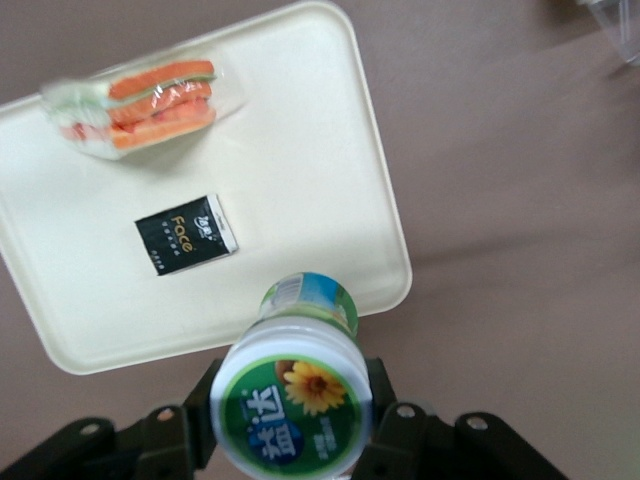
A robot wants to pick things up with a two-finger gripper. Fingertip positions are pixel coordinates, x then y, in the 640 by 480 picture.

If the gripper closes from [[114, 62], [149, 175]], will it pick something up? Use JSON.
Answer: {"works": true}

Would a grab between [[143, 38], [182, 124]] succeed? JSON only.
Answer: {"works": false, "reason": "slips"}

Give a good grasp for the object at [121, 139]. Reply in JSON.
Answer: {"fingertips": [[114, 70], [152, 164]]}

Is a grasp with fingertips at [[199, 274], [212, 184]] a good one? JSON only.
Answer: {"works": true}

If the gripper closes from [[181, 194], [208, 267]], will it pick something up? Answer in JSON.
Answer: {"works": true}

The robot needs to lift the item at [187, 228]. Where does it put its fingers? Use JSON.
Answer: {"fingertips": [[176, 193], [207, 270]]}

